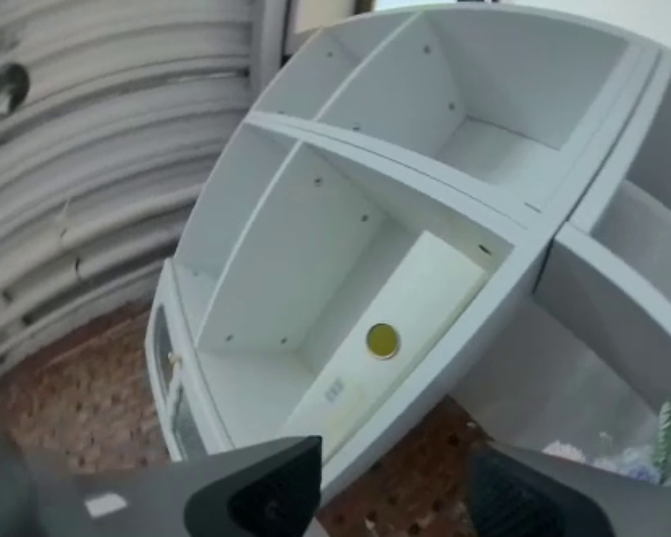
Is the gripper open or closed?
The gripper is open.
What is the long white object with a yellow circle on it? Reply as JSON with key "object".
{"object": "box"}
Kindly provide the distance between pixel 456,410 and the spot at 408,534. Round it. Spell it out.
forty-five centimetres
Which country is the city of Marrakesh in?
Marrakesh is in Morocco.
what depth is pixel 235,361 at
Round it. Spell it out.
forty-three centimetres
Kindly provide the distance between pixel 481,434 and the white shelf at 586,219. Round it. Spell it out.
eighty-six centimetres
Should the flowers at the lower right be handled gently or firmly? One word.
Gently
